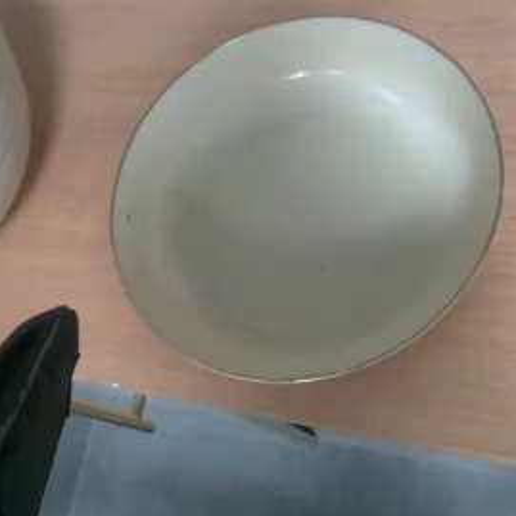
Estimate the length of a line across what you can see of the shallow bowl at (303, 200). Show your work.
Physical span ~ 14.9 cm
Opposite edges: (112, 200), (501, 200)
Span in pixels = 501 - 112 = 389 px
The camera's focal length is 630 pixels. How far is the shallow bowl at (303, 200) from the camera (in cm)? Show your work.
Depth = focal length * physical span / span in pixels = 630 * 14.9 / 389 = 24.1 cm
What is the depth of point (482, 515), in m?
0.914
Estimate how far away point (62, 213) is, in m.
0.280
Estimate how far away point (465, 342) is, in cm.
22.3
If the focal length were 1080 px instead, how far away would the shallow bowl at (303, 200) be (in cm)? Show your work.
Depth = focal length * physical span / span in pixels = 1080 * 14.9 / 389 = 41.4 cm
